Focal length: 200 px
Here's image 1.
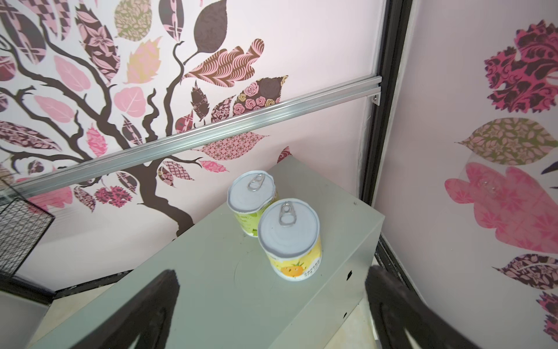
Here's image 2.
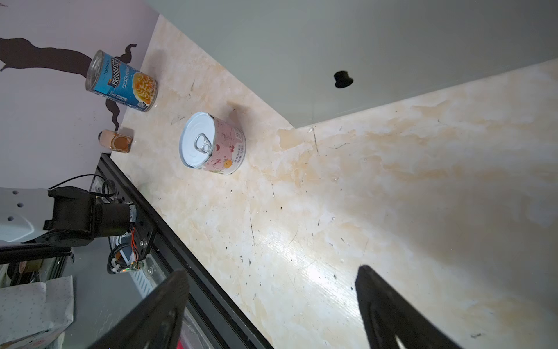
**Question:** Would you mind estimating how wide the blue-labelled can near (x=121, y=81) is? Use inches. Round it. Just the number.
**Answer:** 3

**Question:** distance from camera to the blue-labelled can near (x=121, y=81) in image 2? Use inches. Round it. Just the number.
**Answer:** 16

